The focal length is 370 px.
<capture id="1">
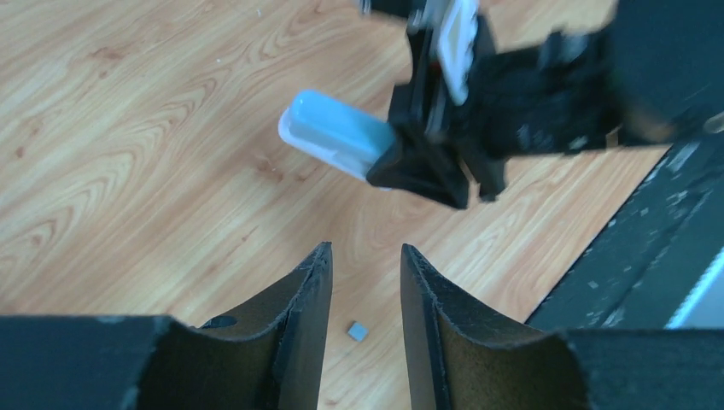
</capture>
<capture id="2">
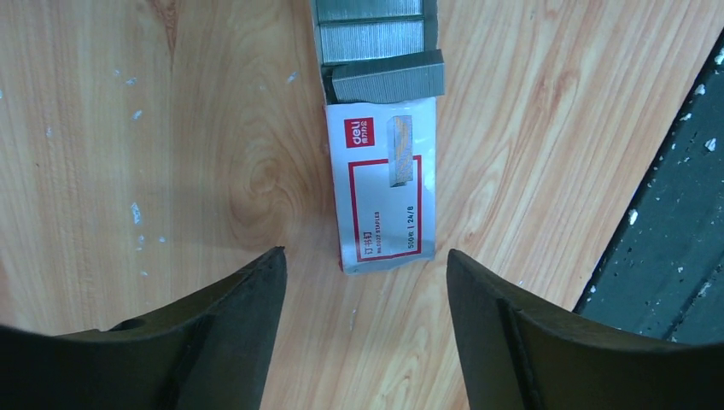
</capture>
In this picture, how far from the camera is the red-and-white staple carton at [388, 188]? 137 millimetres
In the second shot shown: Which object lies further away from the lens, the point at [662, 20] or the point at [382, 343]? the point at [382, 343]
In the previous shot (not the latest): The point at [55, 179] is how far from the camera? 319 millimetres
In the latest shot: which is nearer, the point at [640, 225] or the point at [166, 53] the point at [166, 53]
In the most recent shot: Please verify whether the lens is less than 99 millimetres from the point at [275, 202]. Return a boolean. false
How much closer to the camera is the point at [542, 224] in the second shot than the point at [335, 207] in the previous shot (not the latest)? 186 millimetres
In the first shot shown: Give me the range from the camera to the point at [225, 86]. 352 millimetres
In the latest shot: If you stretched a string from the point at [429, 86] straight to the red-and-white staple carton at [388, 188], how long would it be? 38 millimetres
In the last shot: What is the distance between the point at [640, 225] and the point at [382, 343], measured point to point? 139 millimetres
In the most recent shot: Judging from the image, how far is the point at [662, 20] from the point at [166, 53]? 179 millimetres
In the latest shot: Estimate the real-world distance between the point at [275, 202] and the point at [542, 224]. 120 millimetres
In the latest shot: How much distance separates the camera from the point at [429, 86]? 121 millimetres
